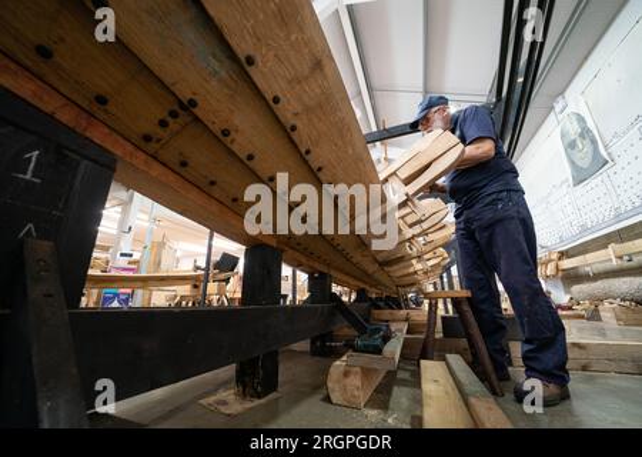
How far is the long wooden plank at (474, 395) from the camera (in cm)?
100.7
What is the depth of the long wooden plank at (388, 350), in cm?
132.2
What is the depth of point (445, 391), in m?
1.010
